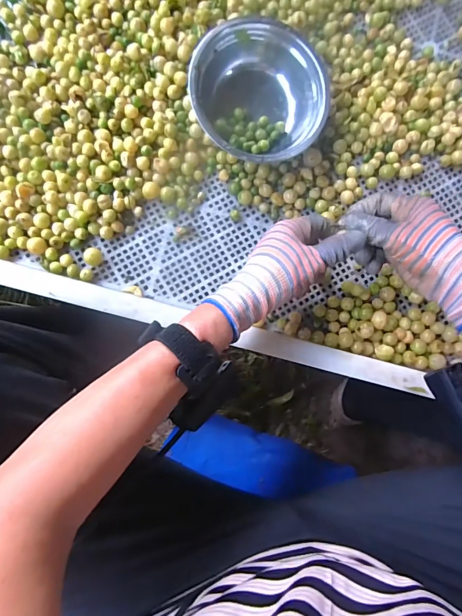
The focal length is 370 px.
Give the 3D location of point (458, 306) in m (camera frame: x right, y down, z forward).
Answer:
(0.192, -0.002, 0.312)

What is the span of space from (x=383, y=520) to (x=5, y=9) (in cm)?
71.4

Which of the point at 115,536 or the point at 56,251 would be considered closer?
the point at 115,536

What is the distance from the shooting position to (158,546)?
33.0 cm

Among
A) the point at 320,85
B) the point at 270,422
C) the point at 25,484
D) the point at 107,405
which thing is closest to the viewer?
the point at 25,484

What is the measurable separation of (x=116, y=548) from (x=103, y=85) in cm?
48.3

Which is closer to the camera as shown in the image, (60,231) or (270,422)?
(60,231)

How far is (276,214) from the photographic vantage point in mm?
441

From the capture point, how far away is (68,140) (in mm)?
423

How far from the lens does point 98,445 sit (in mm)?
231

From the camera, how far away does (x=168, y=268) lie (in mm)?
432

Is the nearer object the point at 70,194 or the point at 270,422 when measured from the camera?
the point at 70,194

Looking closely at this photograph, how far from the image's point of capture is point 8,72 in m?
0.432

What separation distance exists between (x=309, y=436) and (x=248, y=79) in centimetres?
59.3

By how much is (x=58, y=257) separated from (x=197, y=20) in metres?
0.328

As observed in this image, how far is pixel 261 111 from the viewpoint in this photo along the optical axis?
17.59 inches

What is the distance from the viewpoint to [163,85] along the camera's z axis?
427mm

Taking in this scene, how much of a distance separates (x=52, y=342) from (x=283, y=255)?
24.4 cm

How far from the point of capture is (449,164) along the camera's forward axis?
1.495 feet

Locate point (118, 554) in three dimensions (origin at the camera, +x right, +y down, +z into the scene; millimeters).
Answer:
(-95, 208, 311)

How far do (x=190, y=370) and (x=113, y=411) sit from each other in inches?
2.37

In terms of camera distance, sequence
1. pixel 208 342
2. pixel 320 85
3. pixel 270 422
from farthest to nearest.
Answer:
1. pixel 270 422
2. pixel 320 85
3. pixel 208 342

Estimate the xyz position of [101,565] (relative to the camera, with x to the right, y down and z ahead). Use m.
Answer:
(-0.106, 0.211, 0.302)
